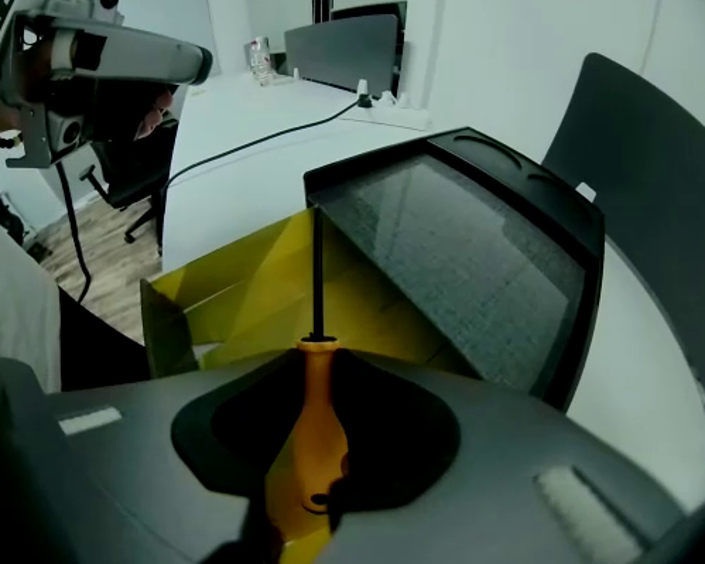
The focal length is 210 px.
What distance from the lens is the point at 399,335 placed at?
0.534 ft

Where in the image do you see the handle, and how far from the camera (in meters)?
[314,424], 0.110 meters

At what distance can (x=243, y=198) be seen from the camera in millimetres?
233

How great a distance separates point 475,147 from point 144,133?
32.4cm

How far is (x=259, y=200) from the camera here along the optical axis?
233 mm

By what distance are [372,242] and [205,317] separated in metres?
0.145

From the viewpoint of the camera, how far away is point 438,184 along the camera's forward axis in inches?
6.76

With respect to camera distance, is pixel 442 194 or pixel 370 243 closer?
pixel 370 243

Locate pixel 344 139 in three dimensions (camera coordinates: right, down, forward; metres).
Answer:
(-0.009, -0.262, 0.340)

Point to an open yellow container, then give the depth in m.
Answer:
(236,291), 0.165 m

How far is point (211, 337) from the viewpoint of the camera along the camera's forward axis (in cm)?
14.7

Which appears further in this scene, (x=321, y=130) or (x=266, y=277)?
(x=321, y=130)

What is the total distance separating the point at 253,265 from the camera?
0.536 ft

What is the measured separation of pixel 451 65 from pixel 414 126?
23.2 centimetres

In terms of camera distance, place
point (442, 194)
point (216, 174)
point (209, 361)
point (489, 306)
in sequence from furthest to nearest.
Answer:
1. point (216, 174)
2. point (442, 194)
3. point (209, 361)
4. point (489, 306)

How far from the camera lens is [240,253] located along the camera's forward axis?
0.148 m

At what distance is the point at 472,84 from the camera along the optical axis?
35.5 cm

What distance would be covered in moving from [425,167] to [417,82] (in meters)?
0.515

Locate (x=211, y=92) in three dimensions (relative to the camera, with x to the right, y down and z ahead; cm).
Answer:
(-71.1, -96.9, 68.3)
